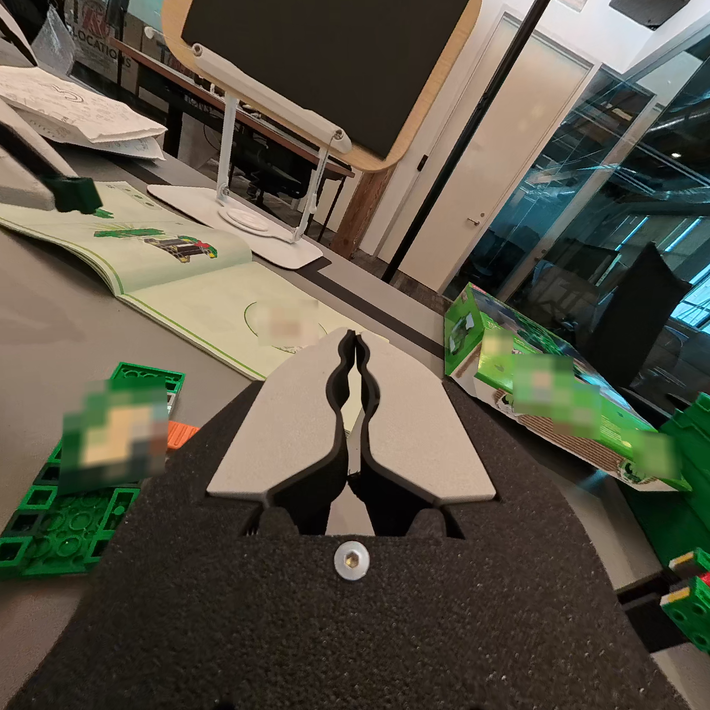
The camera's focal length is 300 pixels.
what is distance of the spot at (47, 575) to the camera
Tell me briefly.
0.10 m.
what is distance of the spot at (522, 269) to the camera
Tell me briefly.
3.50 m.
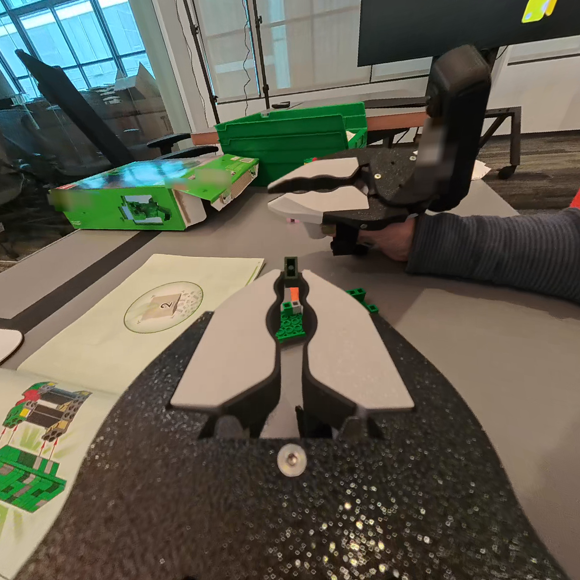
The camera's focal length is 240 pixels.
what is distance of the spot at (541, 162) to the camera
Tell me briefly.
2.39 m.
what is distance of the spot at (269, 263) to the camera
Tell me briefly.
0.32 m.
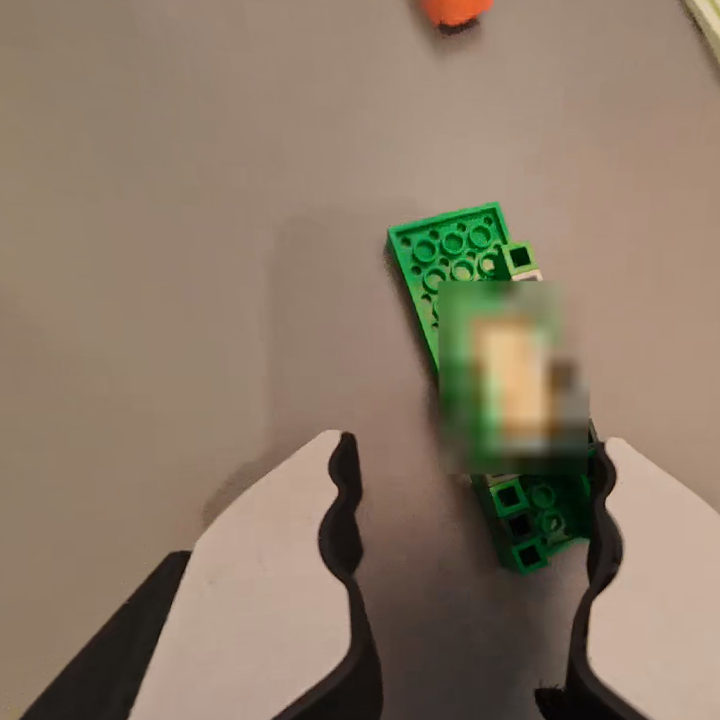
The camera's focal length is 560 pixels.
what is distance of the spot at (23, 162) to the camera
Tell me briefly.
0.17 m.
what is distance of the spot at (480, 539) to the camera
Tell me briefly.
0.15 m.
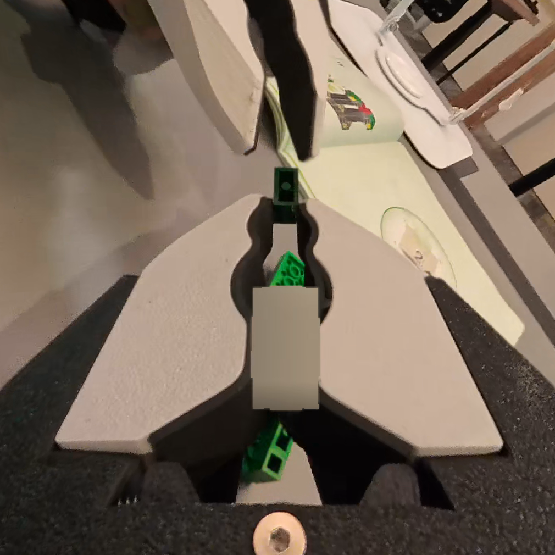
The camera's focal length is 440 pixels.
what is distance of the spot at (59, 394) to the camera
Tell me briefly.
0.07 m.
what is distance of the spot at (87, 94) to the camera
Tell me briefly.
0.20 m.
